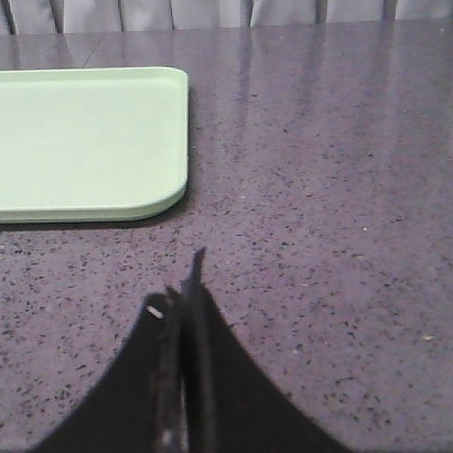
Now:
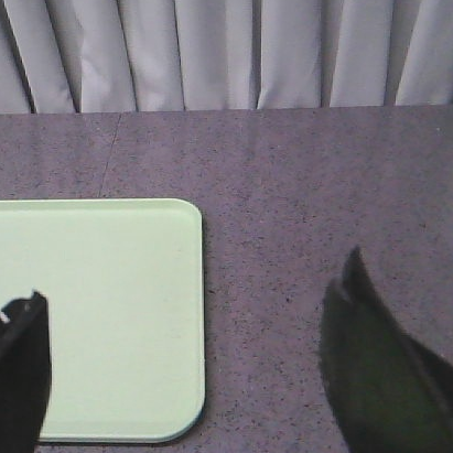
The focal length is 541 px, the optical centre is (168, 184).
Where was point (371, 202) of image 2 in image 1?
[376, 71]
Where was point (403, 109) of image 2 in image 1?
[404, 21]
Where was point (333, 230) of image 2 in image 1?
[334, 88]
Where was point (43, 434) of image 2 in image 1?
out of view
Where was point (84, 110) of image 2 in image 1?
[66, 30]
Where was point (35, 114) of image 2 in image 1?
[15, 34]
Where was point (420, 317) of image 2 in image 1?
[438, 135]
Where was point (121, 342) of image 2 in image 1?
[92, 158]
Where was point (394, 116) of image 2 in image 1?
[394, 24]
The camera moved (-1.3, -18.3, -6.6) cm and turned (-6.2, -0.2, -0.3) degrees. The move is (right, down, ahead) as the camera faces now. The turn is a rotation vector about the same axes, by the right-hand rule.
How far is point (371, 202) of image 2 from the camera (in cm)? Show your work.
Match in image 1: (376, 71)
Lens distortion: small
Corrected for the turn = (376, 71) rotated by (6.2, 0.2, 0.3) degrees = (385, 9)
Shift in y = 9 - 202 = -193 px
Pixels from centre = 9 - 184 = -175 px
Depth = (focal length × move down - pixels from centre × move ahead) / shift = (541 × (-18.3) - (-175) × (-6.6)) / (-193) = (-9900.3 - 1155) / (-193) = -11055.3 / (-193) = 57.3 cm
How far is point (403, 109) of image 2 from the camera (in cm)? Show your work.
Match in image 1: (404, 21)
Lens distortion: small
Corrected for the turn = (404, 21) rotated by (6.2, 0.2, 0.3) degrees = (417, -44)
Shift in y = -44 - 109 = -153 px
Pixels from centre = -44 - 184 = -228 px
Depth = (focal length × move down - pixels from centre × move ahead) / shift = (541 × (-18.3) - (-228) × (-6.6)) / (-153) = (-9900.3 - 1504.8) / (-153) = -11405.1 / (-153) = 74.5 cm
